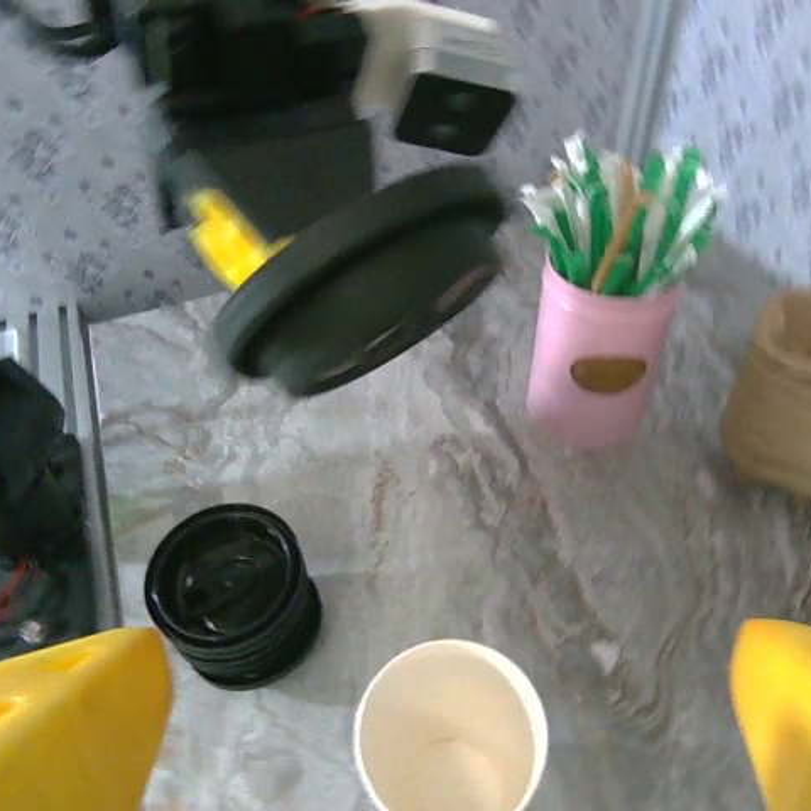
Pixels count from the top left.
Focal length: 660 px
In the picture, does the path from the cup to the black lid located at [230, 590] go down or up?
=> up
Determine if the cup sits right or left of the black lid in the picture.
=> right
